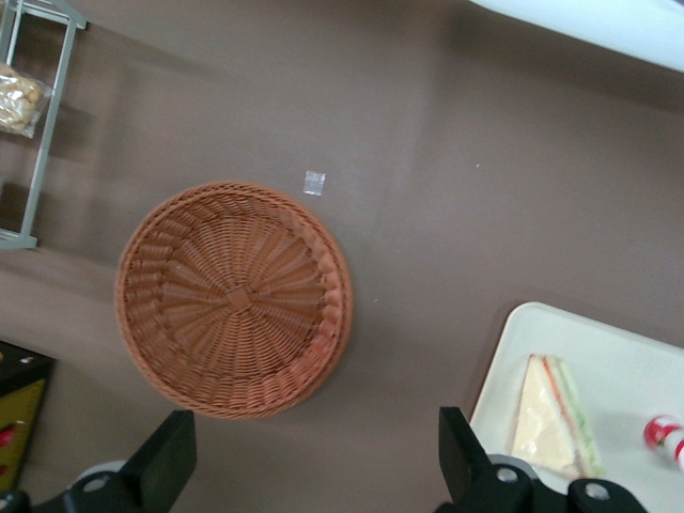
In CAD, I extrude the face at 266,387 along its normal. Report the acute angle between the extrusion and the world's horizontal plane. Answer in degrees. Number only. 38
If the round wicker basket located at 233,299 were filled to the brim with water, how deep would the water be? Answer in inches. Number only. 1.7
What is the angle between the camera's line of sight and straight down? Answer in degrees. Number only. 3
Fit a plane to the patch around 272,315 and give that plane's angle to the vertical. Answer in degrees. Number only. 89
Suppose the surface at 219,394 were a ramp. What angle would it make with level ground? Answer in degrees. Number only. 56
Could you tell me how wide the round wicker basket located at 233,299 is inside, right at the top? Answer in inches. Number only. 10.8
